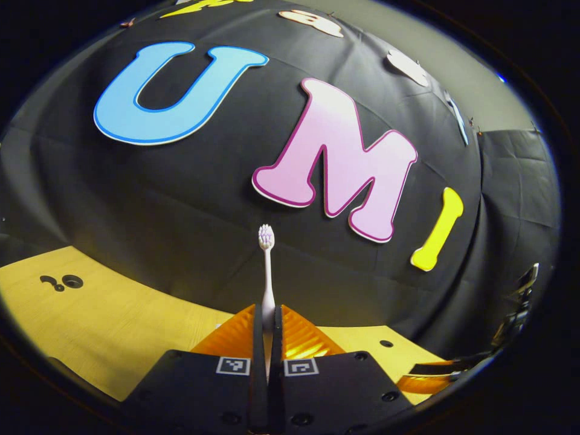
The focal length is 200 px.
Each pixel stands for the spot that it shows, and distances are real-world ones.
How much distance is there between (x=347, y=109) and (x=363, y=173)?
16.4 cm

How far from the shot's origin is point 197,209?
0.303 m

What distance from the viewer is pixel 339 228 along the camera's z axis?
0.383 meters

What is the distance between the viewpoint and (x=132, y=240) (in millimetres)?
283

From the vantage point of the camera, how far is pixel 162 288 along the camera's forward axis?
0.333 meters

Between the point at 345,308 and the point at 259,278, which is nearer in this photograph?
the point at 259,278

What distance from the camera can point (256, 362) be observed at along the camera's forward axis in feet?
0.206

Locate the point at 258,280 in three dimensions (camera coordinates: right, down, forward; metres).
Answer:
(-0.062, 0.144, 0.370)

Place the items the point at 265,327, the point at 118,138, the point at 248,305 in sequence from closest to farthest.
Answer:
the point at 265,327, the point at 118,138, the point at 248,305

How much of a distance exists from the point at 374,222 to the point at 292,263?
0.681 feet

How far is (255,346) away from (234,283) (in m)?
0.308

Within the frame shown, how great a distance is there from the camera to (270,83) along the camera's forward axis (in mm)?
287

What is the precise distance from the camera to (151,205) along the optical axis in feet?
0.910

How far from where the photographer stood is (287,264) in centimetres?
37.4

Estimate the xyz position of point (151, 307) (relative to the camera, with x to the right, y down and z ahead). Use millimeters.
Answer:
(-268, 205, 271)

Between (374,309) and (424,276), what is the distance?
236 millimetres

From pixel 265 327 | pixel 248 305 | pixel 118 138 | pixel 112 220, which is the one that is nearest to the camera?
pixel 265 327

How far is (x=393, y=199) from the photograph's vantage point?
408 millimetres

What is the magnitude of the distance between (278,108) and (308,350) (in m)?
0.378

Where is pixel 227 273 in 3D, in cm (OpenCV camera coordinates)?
(-12.1, 12.6, 35.0)

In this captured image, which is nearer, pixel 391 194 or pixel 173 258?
pixel 173 258

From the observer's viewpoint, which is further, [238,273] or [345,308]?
[345,308]

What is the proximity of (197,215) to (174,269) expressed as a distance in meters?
0.138
